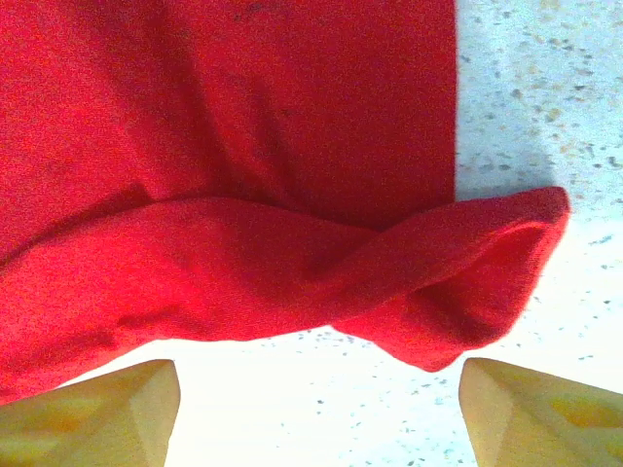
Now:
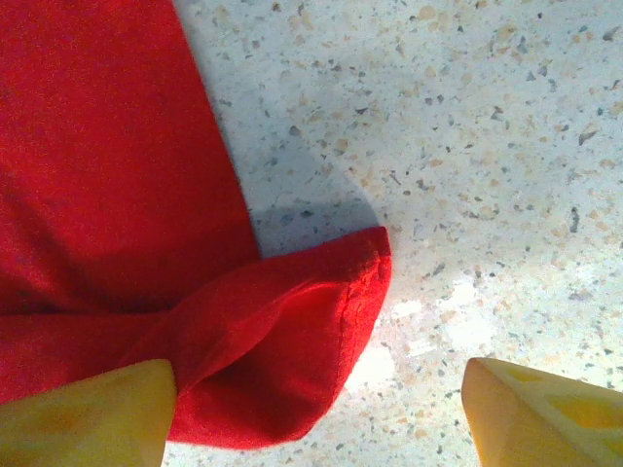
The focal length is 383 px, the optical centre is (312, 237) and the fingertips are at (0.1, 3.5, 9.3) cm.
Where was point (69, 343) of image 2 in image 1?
[292, 236]
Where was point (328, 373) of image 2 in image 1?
[513, 303]
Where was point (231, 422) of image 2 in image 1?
[426, 329]
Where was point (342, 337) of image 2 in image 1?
[533, 274]
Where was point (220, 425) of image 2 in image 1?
[417, 329]
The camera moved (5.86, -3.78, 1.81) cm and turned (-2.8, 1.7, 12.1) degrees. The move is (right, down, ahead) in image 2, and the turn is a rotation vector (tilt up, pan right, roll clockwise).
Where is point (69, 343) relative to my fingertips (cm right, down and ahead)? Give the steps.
Same point in image 1: (292, 236)
Lens distortion: small
Without the rotation = (292, 236) rotated by (2.8, -1.7, -12.1) degrees = (279, 223)
Shift in x = 279 - 69 = 210 px
Pixels from centre = 279 - 312 = -33 px
Depth = (focal length * move right - pixels from centre * move ahead) / shift = (383 * 5.86 - (-33) * 1.81) / 210 = (2244.38 - (-59.73)) / 210 = 2304.11 / 210 = 11.0 cm
Right of the camera = (x - centre x) * depth / focal length = (69 - 312) * 11.0 / 383 = -7.0 cm
Down from the camera = (y - centre y) * depth / focal length = (343 - 237) * 11.0 / 383 = 3.0 cm
Offset = (right, down, depth) - fingertips = (-7.0, 3.0, 11.0) - (0.1, 3.5, 9.3) = (-7.1, -0.5, 1.7) cm
Between the fingers? no
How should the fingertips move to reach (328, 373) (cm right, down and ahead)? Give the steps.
Same point in image 1: (513, 303)
Lens distortion: small
Without the rotation = (513, 303) rotated by (2.8, -1.7, -12.1) degrees = (505, 242)
Shift in x = 505 - 328 = 177 px
Pixels from centre = 505 - 312 = 193 px
Depth = (focal length * move right - pixels from centre * move ahead) / shift = (383 * 5.86 - 193 * 1.81) / 177 = (2244.38 - 349.33) / 177 = 1895.05 / 177 = 10.7 cm
Right of the camera = (x - centre x) * depth / focal length = (328 - 312) * 10.7 / 383 = 0.4 cm
Down from the camera = (y - centre y) * depth / focal length = (373 - 237) * 10.7 / 383 = 3.8 cm
Offset = (right, down, depth) - fingertips = (0.4, 3.8, 10.7) - (0.1, 3.5, 9.3) = (0.3, 0.3, 1.4) cm
Between the fingers? maybe
